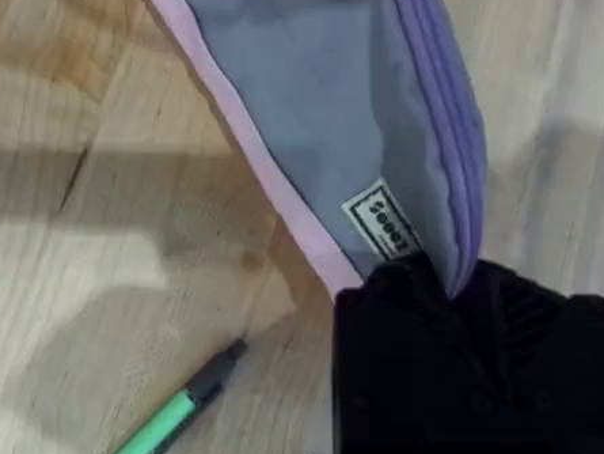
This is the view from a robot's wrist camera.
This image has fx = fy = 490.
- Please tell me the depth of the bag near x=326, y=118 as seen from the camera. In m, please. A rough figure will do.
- 0.18 meters or so.
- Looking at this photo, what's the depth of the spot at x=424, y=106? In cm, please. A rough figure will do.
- Its depth is about 16 centimeters.
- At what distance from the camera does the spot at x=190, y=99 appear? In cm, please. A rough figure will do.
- I'd estimate 23 centimeters.
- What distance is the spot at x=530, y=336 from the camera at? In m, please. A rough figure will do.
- I'd estimate 0.14 meters.
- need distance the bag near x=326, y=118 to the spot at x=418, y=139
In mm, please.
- approx 36 millimeters
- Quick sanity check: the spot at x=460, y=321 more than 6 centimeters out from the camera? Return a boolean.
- true
